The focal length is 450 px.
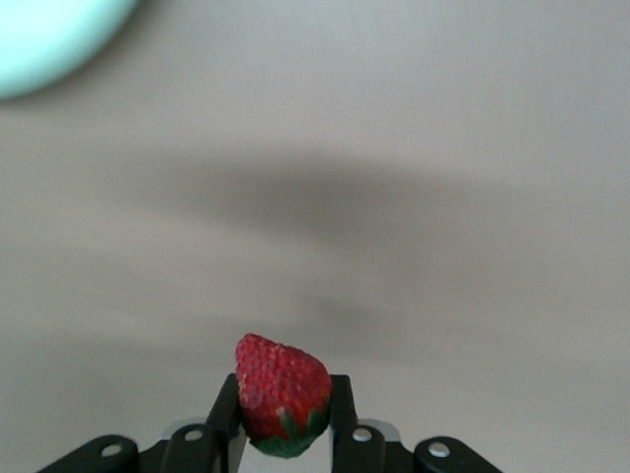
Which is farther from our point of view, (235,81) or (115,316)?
(115,316)

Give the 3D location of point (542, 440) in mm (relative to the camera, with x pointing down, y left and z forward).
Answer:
(122, -136, 264)

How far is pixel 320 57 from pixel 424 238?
0.099 meters

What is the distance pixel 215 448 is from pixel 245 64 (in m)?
0.154

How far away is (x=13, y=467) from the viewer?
27.7 centimetres

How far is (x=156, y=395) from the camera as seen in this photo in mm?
257

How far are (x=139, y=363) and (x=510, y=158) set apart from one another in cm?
22.4

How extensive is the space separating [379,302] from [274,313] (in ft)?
0.184

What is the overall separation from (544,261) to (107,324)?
9.21 inches

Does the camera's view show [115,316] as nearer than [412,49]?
No

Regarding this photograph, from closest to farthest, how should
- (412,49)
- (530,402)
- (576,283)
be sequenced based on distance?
(412,49) < (576,283) < (530,402)

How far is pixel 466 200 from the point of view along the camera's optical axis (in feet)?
0.706

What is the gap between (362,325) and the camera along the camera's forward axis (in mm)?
239

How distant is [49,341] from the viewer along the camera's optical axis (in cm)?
24.6

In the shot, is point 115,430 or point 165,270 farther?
point 115,430

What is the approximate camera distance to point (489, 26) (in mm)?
189

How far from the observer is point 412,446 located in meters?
0.266

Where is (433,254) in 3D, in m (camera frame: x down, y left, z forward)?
(0.009, -0.060, 0.225)

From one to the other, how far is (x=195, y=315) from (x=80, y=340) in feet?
0.222

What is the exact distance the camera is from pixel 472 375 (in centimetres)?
24.9

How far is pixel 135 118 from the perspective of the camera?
0.204 metres

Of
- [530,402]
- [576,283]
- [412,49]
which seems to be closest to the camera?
[412,49]

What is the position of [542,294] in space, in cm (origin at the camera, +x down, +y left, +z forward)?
(3.1, -11.9, 23.2)
